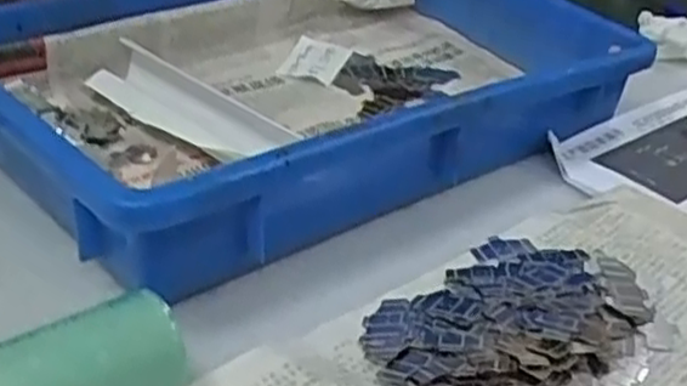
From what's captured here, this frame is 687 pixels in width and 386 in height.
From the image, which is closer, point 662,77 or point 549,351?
point 549,351

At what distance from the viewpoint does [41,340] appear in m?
0.296

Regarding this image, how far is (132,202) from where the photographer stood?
0.326m

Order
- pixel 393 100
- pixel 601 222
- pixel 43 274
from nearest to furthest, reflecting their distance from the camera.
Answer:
pixel 43 274 < pixel 601 222 < pixel 393 100

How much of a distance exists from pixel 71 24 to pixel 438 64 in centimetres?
24.2

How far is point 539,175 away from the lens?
49.0 centimetres

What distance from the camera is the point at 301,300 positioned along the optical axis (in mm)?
381

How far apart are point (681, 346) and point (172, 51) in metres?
0.353

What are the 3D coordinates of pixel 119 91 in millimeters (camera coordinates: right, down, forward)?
(-131, -60, 510)

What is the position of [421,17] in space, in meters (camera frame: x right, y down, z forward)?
(0.059, -0.133, 0.641)

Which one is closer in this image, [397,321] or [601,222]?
[397,321]

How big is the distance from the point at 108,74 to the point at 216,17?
8.2 centimetres

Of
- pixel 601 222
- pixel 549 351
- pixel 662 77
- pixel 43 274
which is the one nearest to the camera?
pixel 549 351

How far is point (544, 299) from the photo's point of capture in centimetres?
37.6

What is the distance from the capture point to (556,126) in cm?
50.4

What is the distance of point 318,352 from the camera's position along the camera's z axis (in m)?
0.353

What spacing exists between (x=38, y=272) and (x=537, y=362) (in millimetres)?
222

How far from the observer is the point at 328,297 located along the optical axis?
0.385 meters

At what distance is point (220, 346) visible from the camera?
1.155 feet

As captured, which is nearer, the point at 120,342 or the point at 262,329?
the point at 120,342

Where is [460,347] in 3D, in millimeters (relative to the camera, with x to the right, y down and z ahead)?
(49, 64, 351)

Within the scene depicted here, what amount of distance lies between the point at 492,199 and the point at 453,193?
22mm

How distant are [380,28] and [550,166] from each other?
18.8 cm
